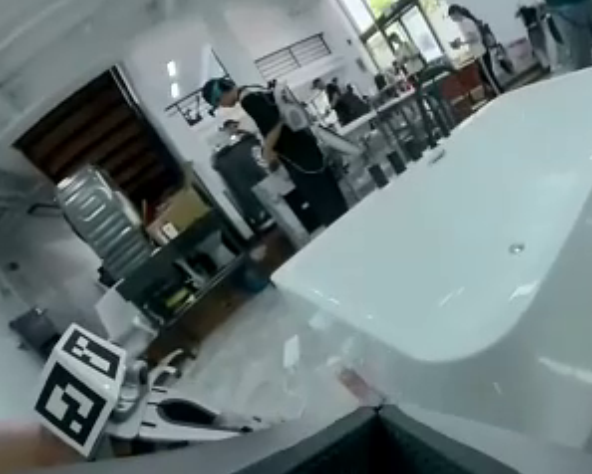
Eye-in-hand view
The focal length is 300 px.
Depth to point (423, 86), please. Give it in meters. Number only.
3.404
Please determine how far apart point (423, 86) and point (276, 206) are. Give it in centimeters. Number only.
247.1
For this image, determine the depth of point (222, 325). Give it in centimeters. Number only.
285.3
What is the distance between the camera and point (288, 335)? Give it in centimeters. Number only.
186.1
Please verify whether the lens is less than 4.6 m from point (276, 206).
Yes
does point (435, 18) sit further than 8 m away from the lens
No
